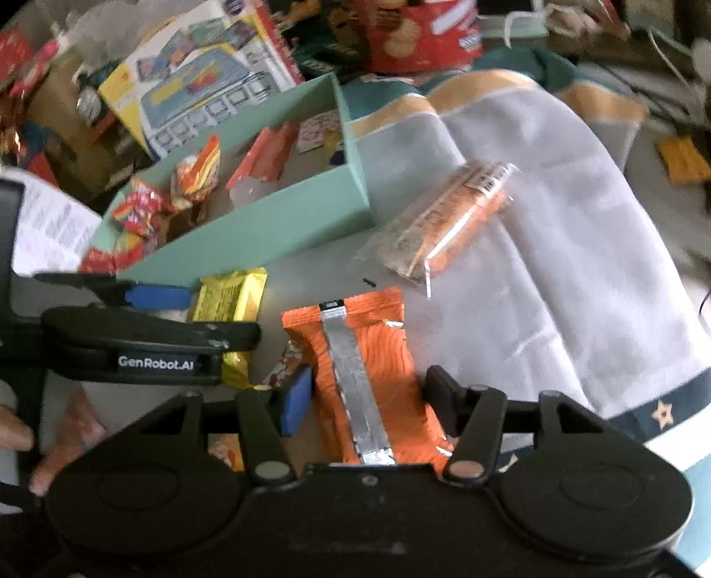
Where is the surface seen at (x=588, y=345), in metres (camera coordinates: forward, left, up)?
(0.164, -0.131, -0.030)

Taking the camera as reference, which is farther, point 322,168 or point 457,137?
point 322,168

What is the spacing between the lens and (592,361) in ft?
0.52

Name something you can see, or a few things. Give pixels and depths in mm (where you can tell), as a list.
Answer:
- printed sheet (53, 226)
- clear-wrapped bar (449, 218)
- grey cloth (555, 222): 214 mm
- red biscuit bag (422, 35): 335 mm
- orange packet (365, 373): 134 mm

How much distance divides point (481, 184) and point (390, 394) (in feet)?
0.51

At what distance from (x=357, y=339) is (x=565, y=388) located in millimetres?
120

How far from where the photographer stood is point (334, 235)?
26.1cm

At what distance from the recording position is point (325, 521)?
0.04 m

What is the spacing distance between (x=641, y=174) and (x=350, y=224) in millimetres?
333

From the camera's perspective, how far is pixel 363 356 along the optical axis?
137 mm

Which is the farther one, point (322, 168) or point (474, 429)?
point (322, 168)

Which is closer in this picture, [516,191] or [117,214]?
[516,191]

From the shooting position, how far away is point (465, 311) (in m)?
0.20

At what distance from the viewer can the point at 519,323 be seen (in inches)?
7.20

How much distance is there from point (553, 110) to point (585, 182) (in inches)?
4.80

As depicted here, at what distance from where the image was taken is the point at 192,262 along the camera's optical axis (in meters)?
0.26

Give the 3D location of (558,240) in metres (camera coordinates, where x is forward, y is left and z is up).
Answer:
(0.205, -0.135, 0.038)

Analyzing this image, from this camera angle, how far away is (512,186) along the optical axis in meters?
0.24
